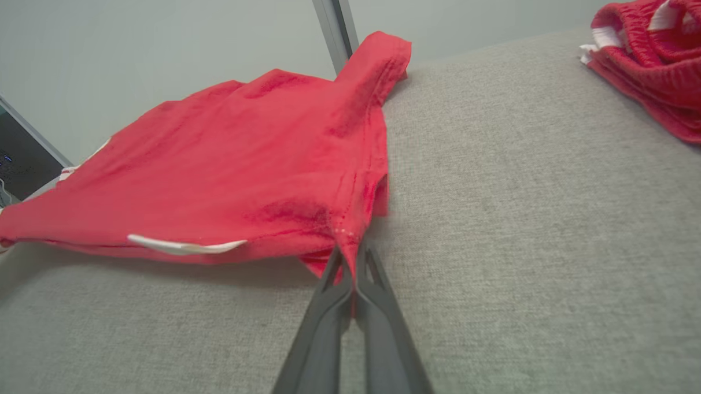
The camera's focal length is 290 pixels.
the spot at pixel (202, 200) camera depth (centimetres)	18.9
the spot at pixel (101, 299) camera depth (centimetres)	17.2
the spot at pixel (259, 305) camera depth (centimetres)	13.6
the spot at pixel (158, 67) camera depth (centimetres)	72.6
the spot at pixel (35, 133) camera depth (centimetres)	89.2
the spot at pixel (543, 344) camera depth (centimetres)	9.4
